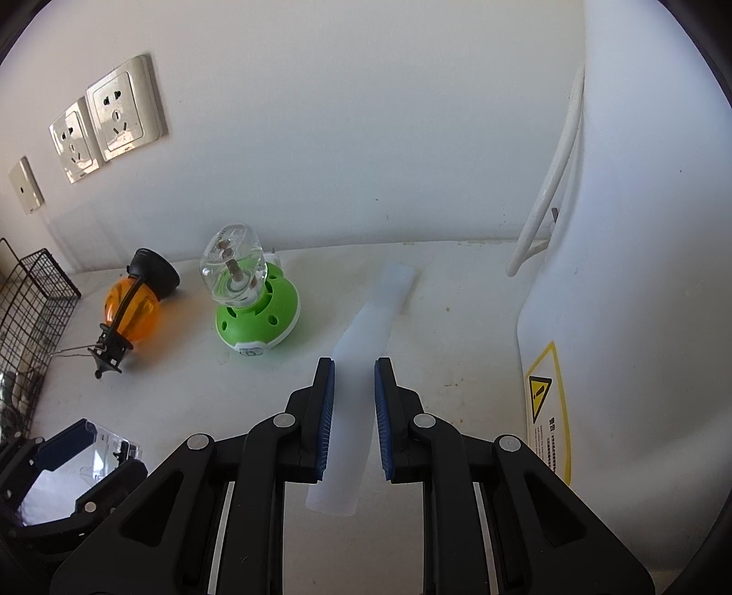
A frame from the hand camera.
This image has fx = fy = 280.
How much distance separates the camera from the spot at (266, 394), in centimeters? 17.1 cm, roughly.
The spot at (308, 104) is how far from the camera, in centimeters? Roughly 16.5 cm.
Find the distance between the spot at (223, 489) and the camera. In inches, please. I'd estimate 2.4 in.
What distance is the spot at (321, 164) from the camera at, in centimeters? I'd say 20.3 cm.
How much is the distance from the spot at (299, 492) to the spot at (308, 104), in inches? 9.8 in
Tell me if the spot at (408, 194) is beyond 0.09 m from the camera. Yes.
